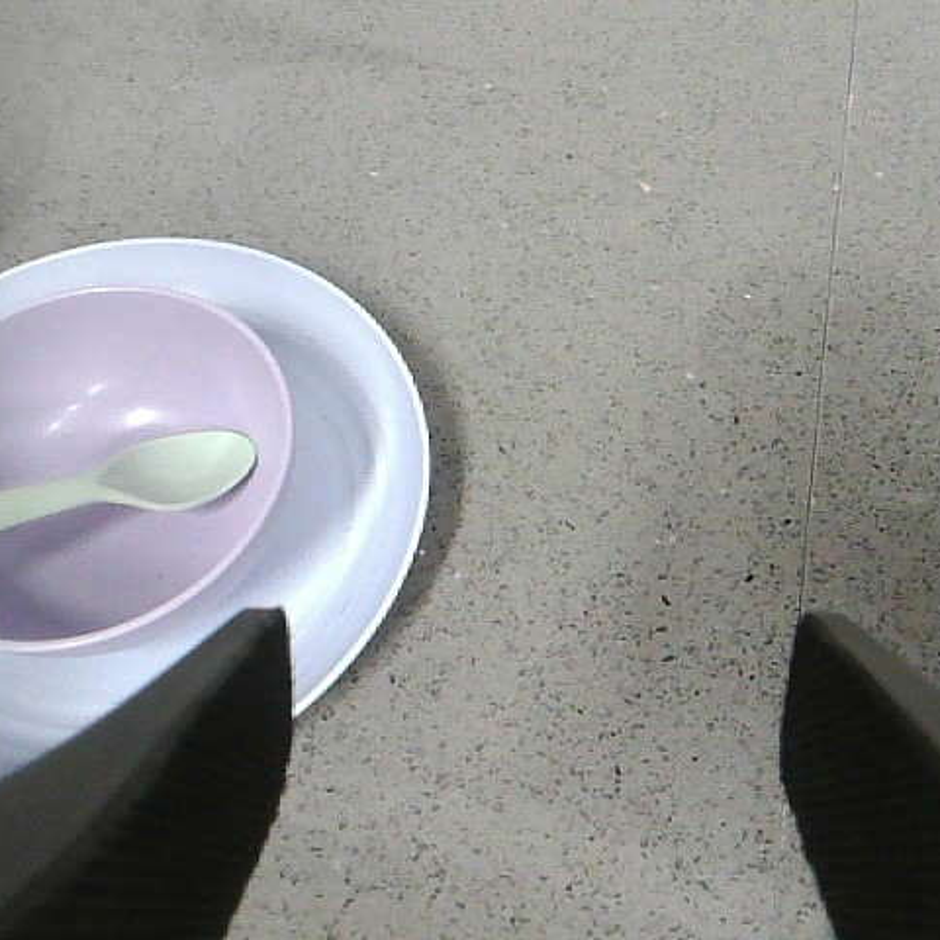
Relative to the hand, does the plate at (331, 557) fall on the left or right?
left
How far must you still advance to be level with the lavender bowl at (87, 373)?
0.249 m
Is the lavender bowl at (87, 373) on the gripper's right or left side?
left
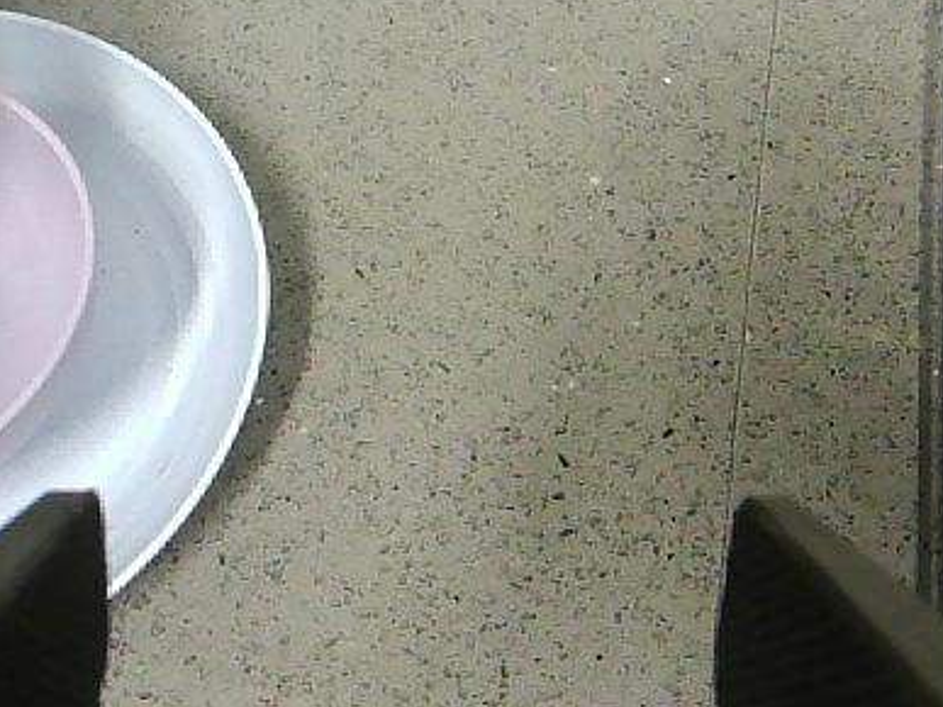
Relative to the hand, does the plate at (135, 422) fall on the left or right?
left
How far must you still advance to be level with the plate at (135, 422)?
0.201 m
